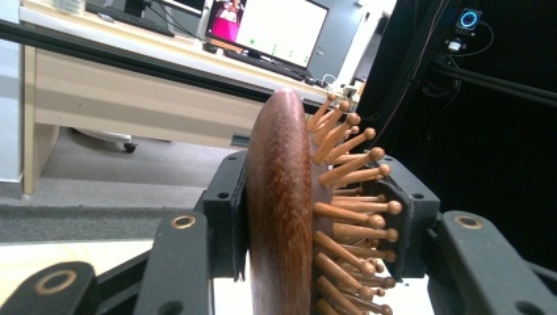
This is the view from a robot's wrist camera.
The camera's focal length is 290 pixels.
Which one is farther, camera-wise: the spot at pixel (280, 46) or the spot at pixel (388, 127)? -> The spot at pixel (280, 46).
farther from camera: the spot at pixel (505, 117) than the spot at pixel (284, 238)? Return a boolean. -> True
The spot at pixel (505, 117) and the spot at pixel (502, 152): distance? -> 0.132 m.
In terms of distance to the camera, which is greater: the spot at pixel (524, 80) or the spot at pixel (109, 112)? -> The spot at pixel (109, 112).
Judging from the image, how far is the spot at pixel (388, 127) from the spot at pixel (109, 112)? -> 1.201 m.
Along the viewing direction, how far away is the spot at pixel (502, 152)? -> 1.056 m.
